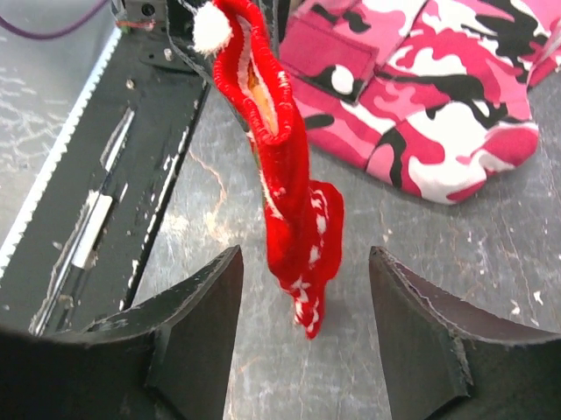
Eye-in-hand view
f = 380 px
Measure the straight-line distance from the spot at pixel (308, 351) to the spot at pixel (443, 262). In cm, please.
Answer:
Approx. 14.5cm.
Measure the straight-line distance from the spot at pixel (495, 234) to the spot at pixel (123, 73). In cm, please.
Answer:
Approx. 42.2cm.
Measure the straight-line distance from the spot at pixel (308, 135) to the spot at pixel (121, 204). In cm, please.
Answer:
Approx. 19.2cm.
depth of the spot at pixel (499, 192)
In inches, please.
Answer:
Approx. 14.0in.
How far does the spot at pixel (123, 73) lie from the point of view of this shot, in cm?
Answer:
Approx. 43.0cm.
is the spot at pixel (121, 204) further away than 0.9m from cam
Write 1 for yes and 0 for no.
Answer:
0
